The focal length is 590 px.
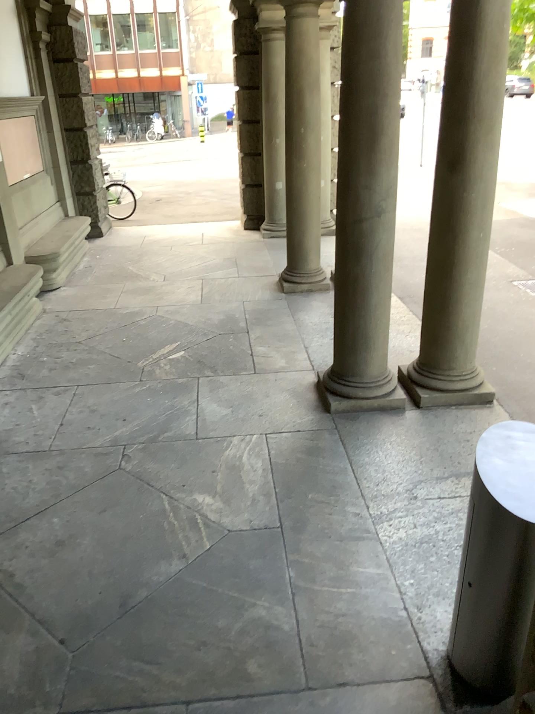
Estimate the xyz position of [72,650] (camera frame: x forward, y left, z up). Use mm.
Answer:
(2572, 841, -1303)

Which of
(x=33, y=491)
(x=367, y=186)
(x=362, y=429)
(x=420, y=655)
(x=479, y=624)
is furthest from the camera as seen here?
(x=362, y=429)

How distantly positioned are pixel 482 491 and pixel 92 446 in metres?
2.81

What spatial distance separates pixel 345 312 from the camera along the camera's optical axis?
4270 millimetres

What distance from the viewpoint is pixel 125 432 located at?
4.26 m

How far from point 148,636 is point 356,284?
2567 mm

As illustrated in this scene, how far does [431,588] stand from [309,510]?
32.2 inches

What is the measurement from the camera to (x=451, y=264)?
4.17 meters

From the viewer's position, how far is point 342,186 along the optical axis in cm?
394

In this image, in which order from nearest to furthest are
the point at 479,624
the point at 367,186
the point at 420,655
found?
the point at 479,624, the point at 420,655, the point at 367,186

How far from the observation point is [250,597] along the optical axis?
2.82m

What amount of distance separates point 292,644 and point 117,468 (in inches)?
68.6

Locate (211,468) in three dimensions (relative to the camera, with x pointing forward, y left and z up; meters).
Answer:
(3.83, 0.35, -0.77)

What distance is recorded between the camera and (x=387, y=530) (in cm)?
322

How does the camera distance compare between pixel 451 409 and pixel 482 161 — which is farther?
pixel 451 409

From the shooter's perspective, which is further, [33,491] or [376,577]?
[33,491]

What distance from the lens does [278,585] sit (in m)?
2.88

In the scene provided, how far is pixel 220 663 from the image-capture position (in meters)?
2.48

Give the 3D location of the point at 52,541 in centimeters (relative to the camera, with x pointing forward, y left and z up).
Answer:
(320, 115, -103)

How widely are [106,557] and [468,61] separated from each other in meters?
3.58

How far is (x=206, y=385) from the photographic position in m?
4.91

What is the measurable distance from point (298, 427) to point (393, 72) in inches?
94.8

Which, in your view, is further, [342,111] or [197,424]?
[197,424]
